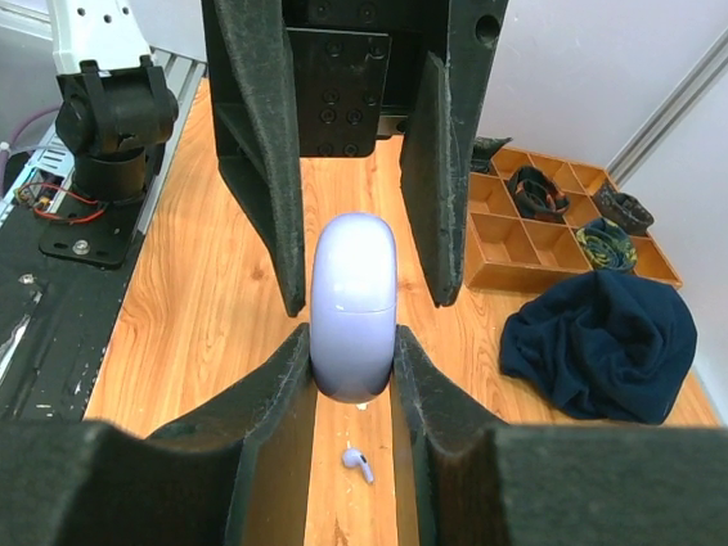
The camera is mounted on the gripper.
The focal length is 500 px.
> Distance from the case seen at [353, 301] to the surface at [470, 120]?
A. 71 millimeters B. 37 millimeters C. 10 millimeters D. 20 millimeters
A
> How far are the surface at [37, 271] and the surface at [273, 138] from each other?
A. 1355 millimeters B. 740 millimeters C. 405 millimeters D. 2480 millimeters
C
> does the case seen at [353, 301] sit closer to the lens than the surface at [221, 64] does
A. No B. Yes
B
